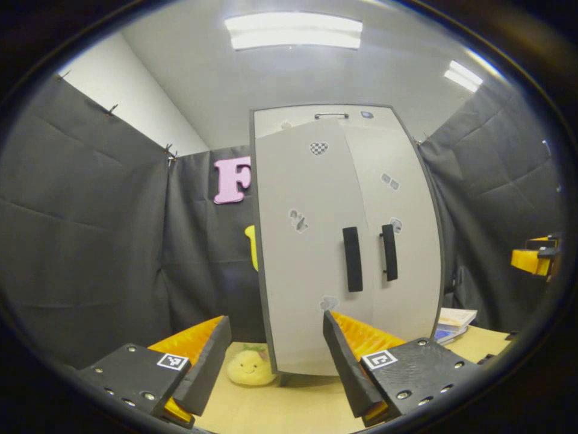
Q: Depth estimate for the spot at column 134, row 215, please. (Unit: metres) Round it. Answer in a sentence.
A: The camera is separated from the spot at column 134, row 215 by 0.76 metres.
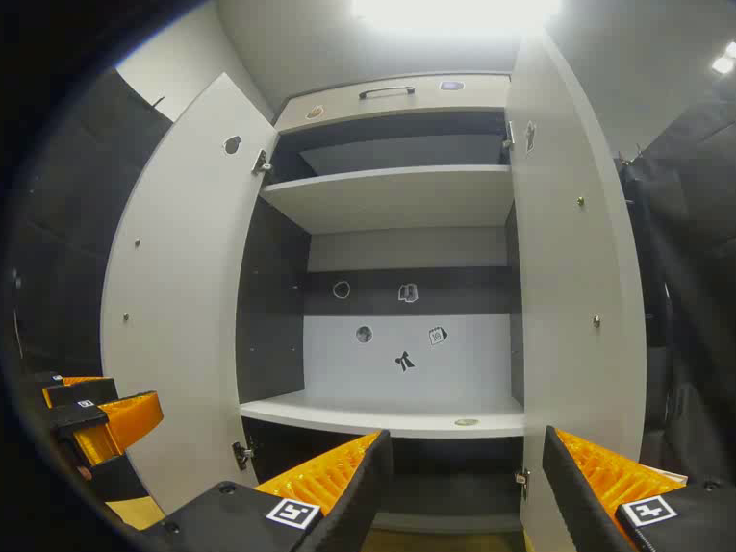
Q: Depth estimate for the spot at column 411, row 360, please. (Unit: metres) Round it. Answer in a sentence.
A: The camera is separated from the spot at column 411, row 360 by 0.64 metres.
